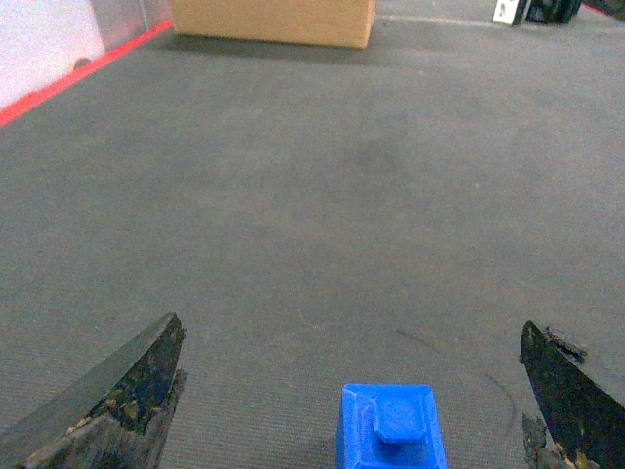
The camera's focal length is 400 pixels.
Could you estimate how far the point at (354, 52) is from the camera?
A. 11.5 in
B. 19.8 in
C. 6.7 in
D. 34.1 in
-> D.
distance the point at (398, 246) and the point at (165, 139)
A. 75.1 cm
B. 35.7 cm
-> B.
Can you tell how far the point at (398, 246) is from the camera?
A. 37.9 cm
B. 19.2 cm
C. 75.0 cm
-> A.
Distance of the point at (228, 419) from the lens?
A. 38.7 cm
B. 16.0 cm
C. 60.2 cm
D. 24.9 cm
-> D.
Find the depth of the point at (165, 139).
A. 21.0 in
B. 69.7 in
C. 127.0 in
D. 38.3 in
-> A.
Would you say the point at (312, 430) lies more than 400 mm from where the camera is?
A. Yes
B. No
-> B.
